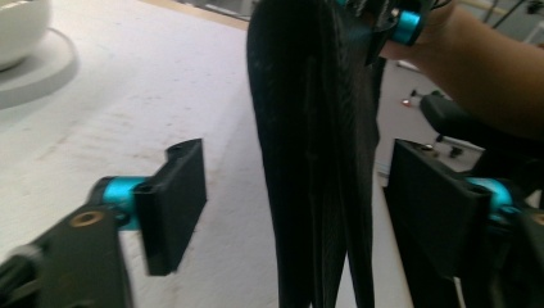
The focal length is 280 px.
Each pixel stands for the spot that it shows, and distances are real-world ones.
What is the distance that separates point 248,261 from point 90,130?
16.6 centimetres

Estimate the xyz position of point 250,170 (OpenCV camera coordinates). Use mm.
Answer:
(-18, 13, 234)

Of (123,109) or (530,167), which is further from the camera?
(530,167)

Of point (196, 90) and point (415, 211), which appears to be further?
point (196, 90)

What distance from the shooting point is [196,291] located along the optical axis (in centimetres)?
15.4

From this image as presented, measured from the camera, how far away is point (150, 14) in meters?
0.436

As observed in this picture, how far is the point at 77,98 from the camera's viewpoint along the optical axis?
0.249 meters

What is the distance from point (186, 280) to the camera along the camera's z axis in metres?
0.157

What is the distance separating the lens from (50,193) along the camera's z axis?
0.176 m

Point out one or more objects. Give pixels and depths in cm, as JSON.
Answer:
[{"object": "hanging cloth", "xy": [314, 128], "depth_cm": 6.6}]

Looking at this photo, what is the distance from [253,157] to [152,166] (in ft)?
0.272

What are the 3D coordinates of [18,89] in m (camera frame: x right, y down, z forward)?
(-0.205, -0.052, 0.223)

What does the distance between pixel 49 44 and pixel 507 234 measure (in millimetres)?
378

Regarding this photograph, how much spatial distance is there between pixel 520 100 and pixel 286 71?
372 mm

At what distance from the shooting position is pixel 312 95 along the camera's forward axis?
64 millimetres

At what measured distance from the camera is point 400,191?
99mm

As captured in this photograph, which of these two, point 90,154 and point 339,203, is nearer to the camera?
point 339,203

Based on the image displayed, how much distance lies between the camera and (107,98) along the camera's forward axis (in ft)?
0.850
